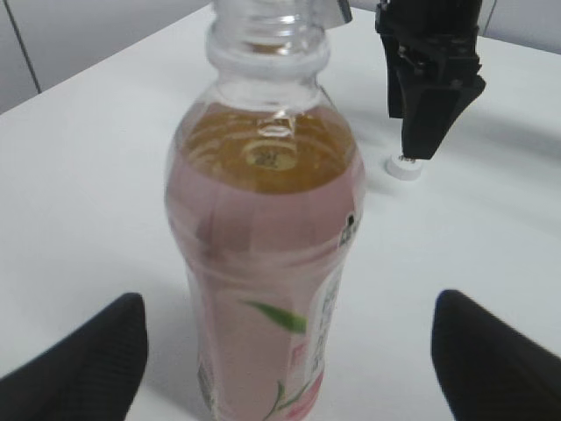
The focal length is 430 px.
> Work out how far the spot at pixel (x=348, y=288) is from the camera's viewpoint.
~29.4 centimetres.
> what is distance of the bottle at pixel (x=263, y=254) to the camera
~11.7 centimetres.
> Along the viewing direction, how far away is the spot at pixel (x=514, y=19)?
~61.5 centimetres.
